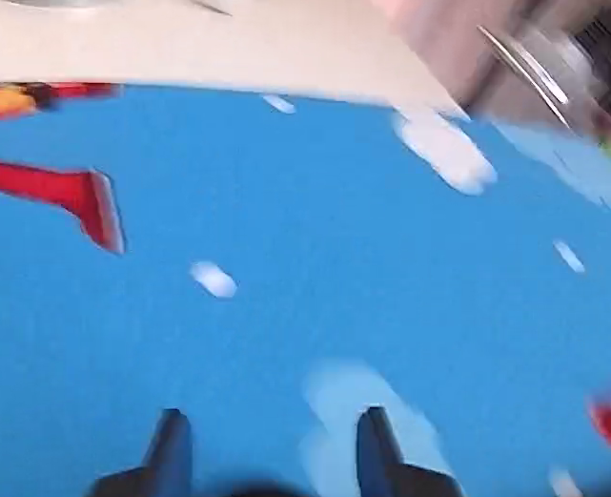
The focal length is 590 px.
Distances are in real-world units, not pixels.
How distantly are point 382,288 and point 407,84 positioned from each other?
0.31 m

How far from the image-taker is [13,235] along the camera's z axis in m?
0.21

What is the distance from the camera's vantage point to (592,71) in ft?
1.84

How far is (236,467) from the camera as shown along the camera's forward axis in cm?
16.4

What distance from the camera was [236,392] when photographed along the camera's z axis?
184mm

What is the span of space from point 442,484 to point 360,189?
0.676ft

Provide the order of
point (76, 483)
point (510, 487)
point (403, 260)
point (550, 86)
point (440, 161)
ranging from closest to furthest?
point (76, 483), point (510, 487), point (403, 260), point (440, 161), point (550, 86)

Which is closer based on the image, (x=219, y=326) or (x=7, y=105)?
(x=219, y=326)

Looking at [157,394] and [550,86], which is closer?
[157,394]

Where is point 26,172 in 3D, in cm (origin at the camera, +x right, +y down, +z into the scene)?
(-12.2, -3.5, 23.7)

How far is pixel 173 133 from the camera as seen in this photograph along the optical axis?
28.3 cm

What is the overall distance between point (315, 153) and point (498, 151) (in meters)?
0.13

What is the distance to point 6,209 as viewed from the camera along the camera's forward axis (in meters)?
0.22

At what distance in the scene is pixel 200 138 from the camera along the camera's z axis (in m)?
0.28

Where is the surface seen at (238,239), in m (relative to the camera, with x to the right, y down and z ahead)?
(-0.027, -0.004, 0.237)

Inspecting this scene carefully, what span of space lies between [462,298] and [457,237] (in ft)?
0.14

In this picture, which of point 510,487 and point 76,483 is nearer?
point 76,483

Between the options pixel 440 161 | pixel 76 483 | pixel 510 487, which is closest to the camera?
pixel 76 483

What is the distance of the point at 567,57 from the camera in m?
0.53

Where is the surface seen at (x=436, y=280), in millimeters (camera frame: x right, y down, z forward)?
(56, 14, 249)

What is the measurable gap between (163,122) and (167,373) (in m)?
0.15

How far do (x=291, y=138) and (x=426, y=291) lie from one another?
114 millimetres

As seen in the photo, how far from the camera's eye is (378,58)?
52.6 centimetres
